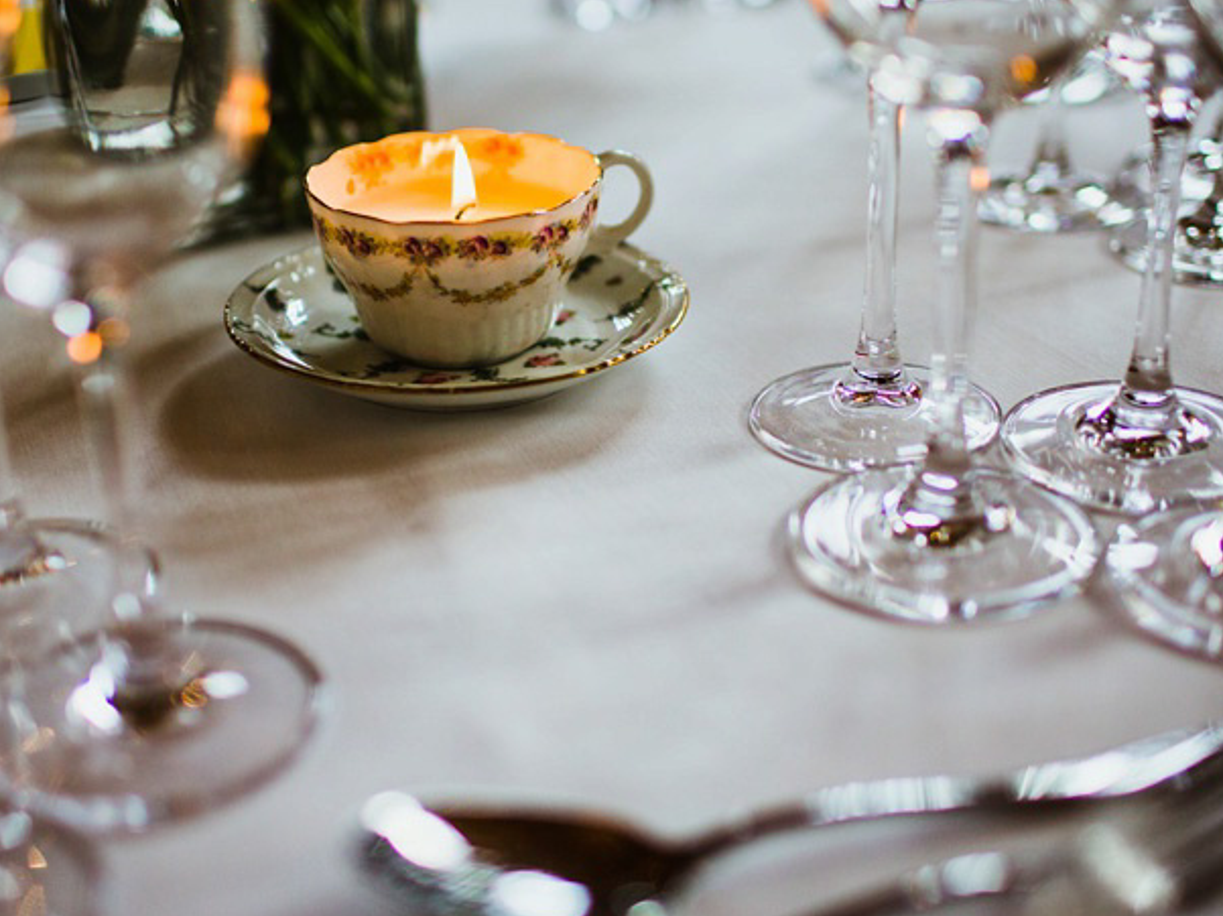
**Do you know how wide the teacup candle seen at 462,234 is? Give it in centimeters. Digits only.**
8.9

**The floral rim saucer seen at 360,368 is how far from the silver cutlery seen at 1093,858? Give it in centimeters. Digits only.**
25.9

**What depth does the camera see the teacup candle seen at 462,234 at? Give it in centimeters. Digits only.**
59.7

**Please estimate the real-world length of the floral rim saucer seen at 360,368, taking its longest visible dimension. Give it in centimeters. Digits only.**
12.6

